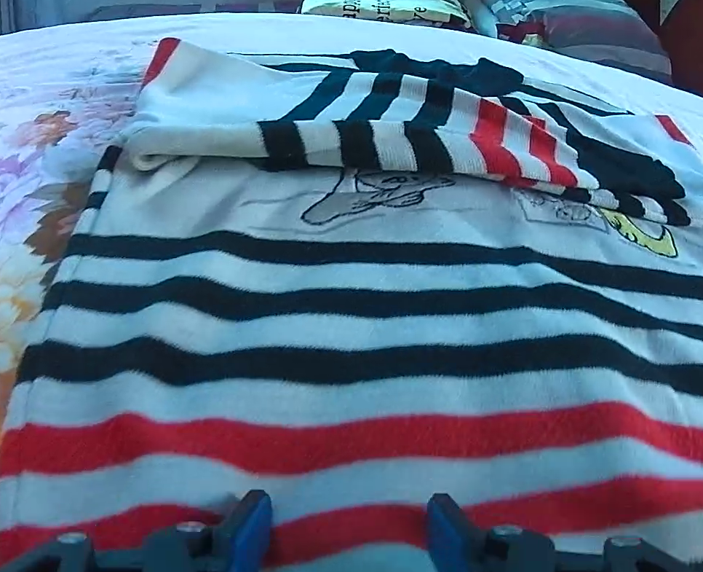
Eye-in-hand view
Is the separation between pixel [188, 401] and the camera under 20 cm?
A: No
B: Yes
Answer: B
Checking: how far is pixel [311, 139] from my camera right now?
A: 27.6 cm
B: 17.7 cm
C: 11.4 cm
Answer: A
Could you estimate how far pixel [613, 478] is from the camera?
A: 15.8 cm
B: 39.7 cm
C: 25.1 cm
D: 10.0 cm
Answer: A
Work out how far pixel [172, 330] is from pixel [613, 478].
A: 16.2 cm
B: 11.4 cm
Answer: A
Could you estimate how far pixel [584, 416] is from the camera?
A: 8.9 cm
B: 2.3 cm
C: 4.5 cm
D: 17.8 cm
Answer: D
